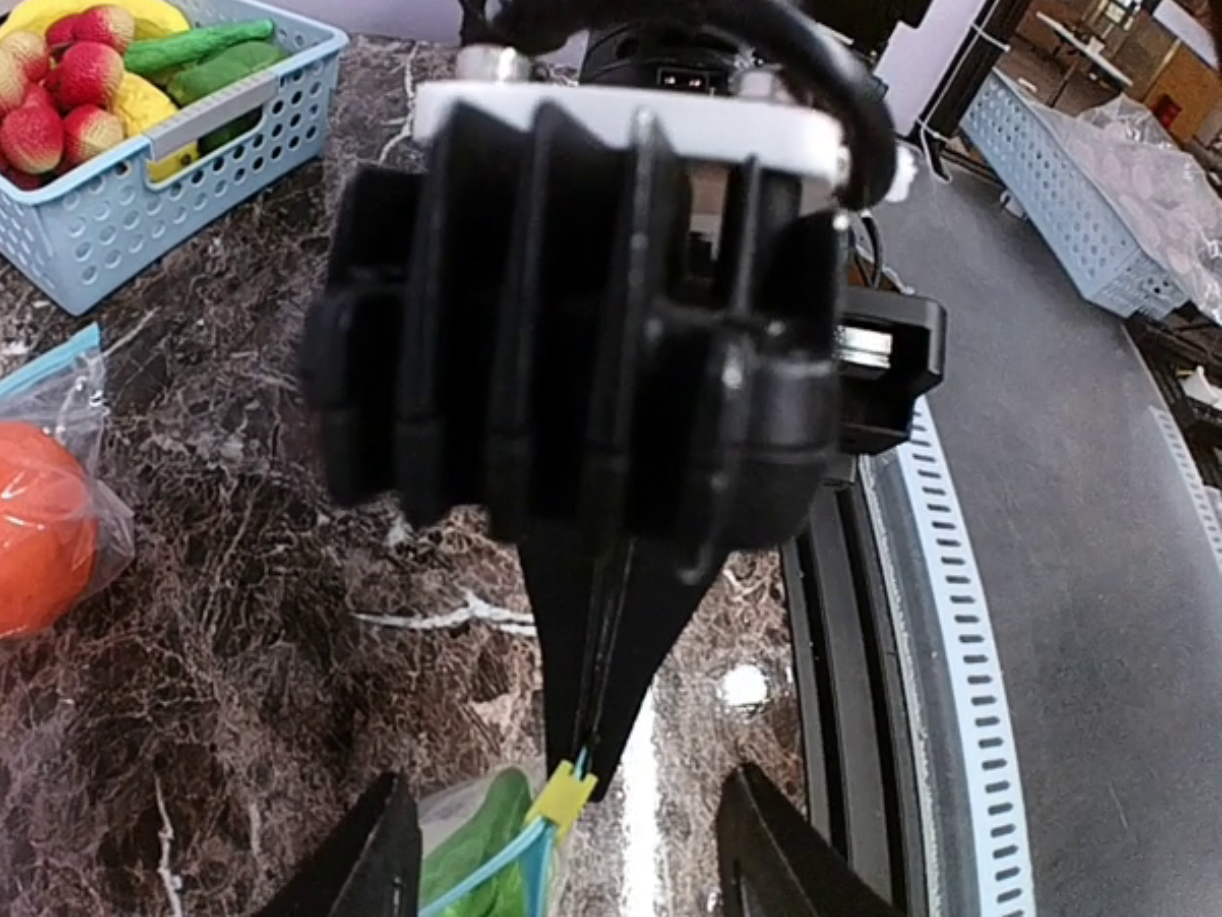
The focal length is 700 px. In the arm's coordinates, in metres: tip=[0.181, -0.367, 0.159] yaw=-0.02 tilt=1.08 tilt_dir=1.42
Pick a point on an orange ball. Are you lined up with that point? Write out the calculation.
Orange ball: at (9, 521)
Where the gripper would land if lowered vertically: (537, 817)
Gap right in the picture ≈ -0.153 m
Gap up in the picture ≈ 0.066 m
Picture right, in the arm's axes = (cos(yaw), sin(yaw)) = (cos(-0.02), sin(-0.02)) = (1.000, -0.020)
Picture up, in the arm's axes = (-sin(yaw), cos(yaw)) = (0.020, 1.000)
Move = gap right × picture right + gap up × picture up = -0.153 × (1.000, -0.020) + 0.066 × (0.020, 1.000) = (-0.152, 0.069) m
Goal = tip + move = (0.181, -0.367) + (-0.152, 0.069) = (0.029, -0.298) m
Distance to move = √((-0.152)² + 0.069²) = 0.167 m
Lined up (within 0.02 m)? 0.167 ≥ 0.02, so no
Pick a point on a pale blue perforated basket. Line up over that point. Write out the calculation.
Pale blue perforated basket: at (80, 234)
Where the gripper would land if lowered vertically: (537, 817)
Gap right in the picture ≈ -0.200 m
Gap up in the picture ≈ 0.215 m
Picture right, in the arm's axes = (cos(yaw), sin(yaw)) = (cos(-0.02), sin(-0.02)) = (1.000, -0.020)
Picture up, in the arm's axes = (-sin(yaw), cos(yaw)) = (0.020, 1.000)
Move = gap right × picture right + gap up × picture up = -0.200 × (1.000, -0.020) + 0.215 × (0.020, 1.000) = (-0.196, 0.219) m
Goal = tip + move = (0.181, -0.367) + (-0.196, 0.219) = (-0.015, -0.148) m
Distance to move = √((-0.196)² + 0.219²) = 0.294 m
Lined up before moving (within 0.02 m)? 0.294 ≥ 0.02, so no
